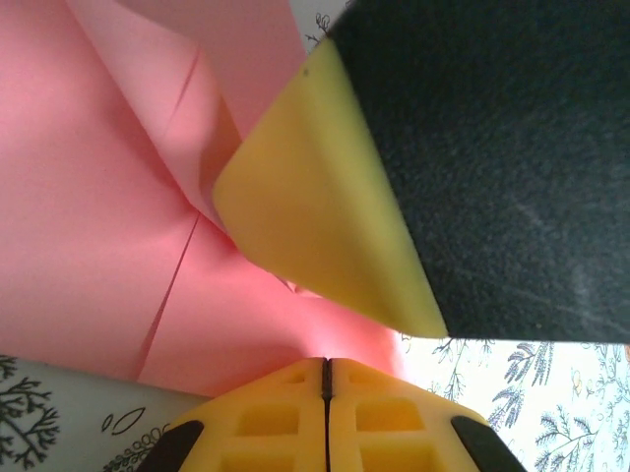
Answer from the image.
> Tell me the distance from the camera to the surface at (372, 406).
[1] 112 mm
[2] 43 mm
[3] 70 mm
3
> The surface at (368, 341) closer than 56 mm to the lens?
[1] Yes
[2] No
2
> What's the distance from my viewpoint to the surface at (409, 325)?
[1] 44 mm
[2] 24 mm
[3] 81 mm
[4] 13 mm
1
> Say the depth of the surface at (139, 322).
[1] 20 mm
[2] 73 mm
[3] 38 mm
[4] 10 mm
2
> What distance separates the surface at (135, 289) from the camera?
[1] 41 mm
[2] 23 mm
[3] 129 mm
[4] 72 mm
4
